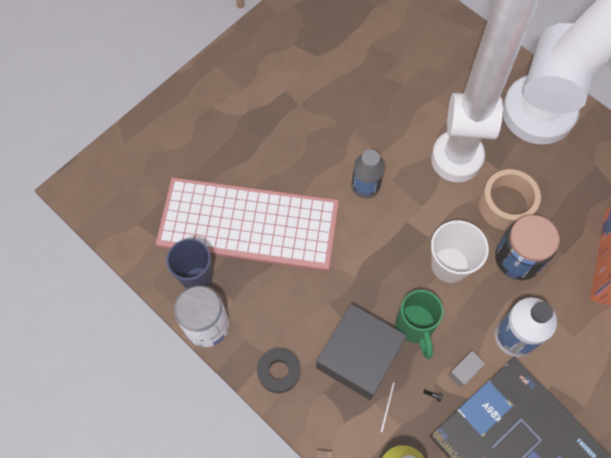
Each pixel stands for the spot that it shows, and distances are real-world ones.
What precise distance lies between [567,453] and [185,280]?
643 millimetres

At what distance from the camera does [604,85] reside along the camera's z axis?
227.9cm

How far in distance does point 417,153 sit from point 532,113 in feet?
0.701

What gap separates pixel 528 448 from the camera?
1135 mm

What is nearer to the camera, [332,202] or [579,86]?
[579,86]

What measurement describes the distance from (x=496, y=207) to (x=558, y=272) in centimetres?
15.3

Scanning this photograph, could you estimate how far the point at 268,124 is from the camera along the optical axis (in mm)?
1370

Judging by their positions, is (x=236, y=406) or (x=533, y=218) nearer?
(x=533, y=218)

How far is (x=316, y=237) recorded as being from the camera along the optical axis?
1.268m

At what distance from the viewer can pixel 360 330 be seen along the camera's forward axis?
1.165 metres

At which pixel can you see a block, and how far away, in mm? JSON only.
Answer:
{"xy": [466, 368], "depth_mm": 1172}

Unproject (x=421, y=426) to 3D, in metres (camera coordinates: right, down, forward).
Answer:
(0.183, 0.311, 1.167)

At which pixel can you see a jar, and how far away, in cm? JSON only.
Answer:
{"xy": [527, 247], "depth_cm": 116.5}

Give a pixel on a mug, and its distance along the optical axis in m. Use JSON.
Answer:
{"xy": [420, 316], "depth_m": 1.229}

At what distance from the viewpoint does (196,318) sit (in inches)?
44.10

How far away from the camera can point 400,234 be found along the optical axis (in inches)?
50.71

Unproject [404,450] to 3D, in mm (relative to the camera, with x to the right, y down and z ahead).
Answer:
(135, 303, 1012)

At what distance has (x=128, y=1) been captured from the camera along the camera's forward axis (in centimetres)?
240.2

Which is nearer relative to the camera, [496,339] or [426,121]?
[496,339]

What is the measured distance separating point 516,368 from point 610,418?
6.53 inches
